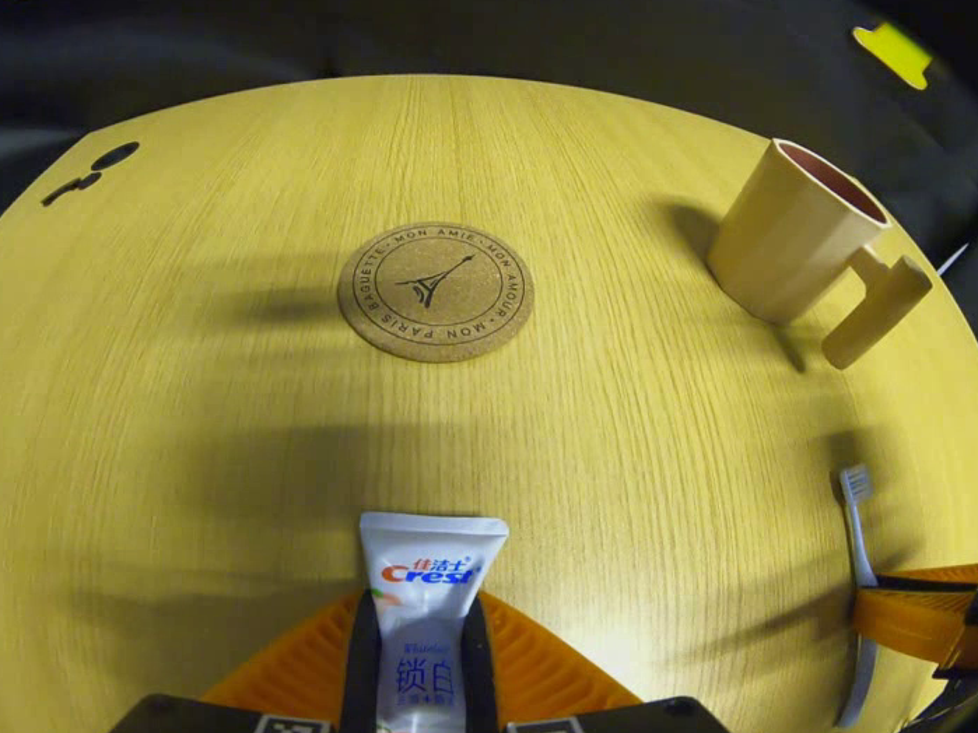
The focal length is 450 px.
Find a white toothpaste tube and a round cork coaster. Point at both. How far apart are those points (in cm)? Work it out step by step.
White toothpaste tube: pixel (431, 553), depth ≈ 12.5 cm
Round cork coaster: pixel (437, 287), depth ≈ 20.0 cm
Gap in the image plane ≈ 11.3 cm
Depth gap = 20.0 − 12.5 = 7.5 cm
Distance = √(gap in the image plane² + depth gap²) = √(11.3² + 7.5²) = 13.6 cm
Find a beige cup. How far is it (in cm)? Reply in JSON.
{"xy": [773, 266], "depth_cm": 16.1}
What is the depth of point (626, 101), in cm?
33.6
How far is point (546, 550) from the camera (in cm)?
14.9
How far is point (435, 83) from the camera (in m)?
0.32
